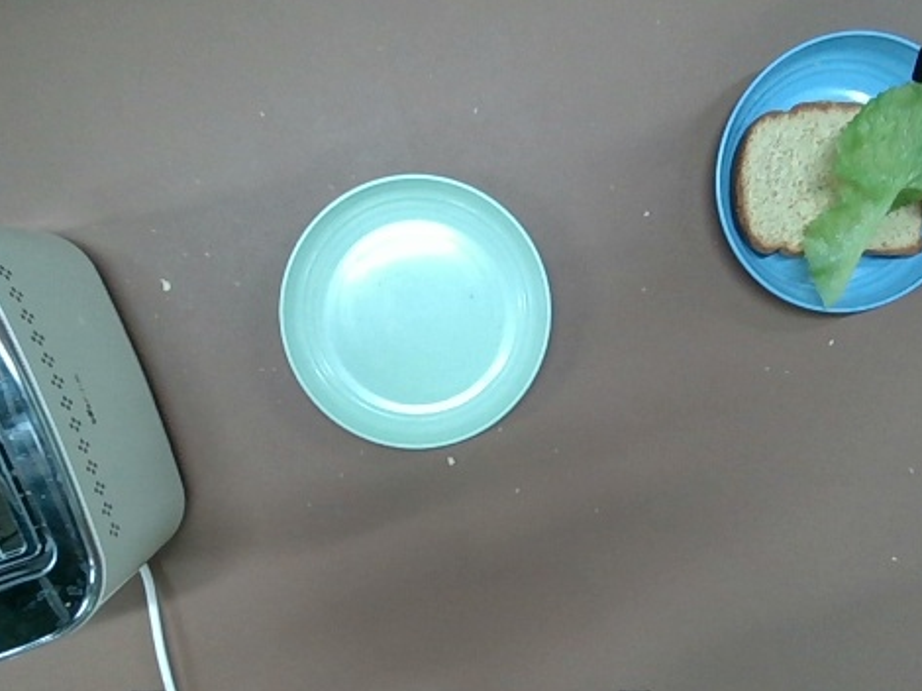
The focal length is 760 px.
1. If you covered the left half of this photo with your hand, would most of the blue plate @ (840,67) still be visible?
yes
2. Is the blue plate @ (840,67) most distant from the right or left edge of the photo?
left
